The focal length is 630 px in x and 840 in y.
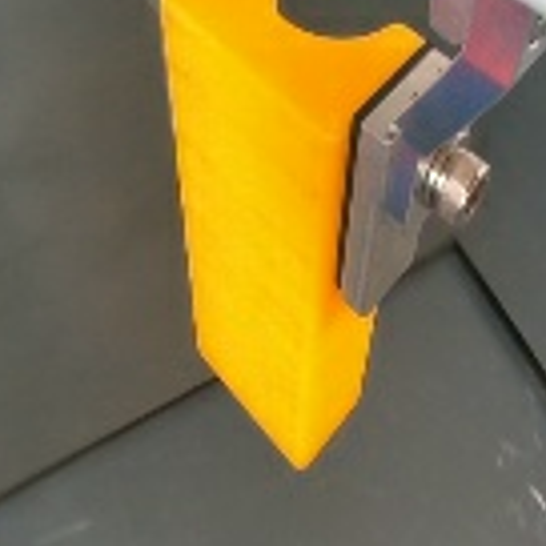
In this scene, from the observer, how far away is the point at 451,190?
0.357 feet

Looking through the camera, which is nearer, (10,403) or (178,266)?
(10,403)

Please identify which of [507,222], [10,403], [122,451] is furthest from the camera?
[507,222]

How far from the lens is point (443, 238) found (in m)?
0.42

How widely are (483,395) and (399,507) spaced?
0.08m

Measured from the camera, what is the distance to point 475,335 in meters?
0.40

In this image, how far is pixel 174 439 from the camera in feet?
1.16

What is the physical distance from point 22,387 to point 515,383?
0.29 metres

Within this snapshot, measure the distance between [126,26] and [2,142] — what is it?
0.08 meters

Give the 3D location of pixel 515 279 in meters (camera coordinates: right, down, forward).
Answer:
(0.153, 0.003, 0.400)

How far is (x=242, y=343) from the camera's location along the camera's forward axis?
0.17 meters

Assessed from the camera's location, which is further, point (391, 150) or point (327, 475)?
point (327, 475)

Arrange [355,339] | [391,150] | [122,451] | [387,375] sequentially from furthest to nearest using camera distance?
[387,375] → [122,451] → [355,339] → [391,150]

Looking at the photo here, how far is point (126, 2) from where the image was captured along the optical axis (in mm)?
323

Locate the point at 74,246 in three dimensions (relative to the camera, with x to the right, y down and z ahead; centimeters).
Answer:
(-10.4, -1.0, 32.4)

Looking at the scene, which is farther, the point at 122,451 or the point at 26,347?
the point at 122,451

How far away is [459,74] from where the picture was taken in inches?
4.06

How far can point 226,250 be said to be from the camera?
6.00 inches

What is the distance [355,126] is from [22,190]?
24.5 centimetres

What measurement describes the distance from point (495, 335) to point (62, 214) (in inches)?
10.60

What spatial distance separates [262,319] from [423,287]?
11.03 inches

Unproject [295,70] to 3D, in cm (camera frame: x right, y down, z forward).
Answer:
(0.4, -2.8, 11.6)

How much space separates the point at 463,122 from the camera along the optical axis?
0.11m
